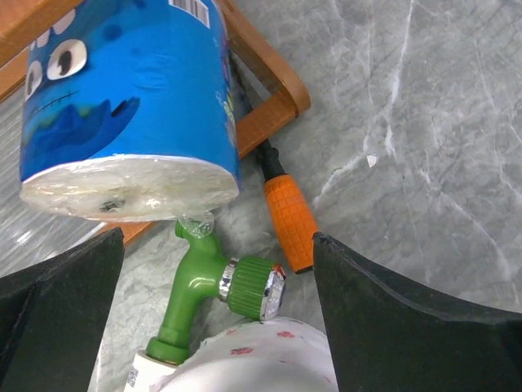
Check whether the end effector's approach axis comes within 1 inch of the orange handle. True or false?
False.

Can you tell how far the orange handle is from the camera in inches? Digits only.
8.9

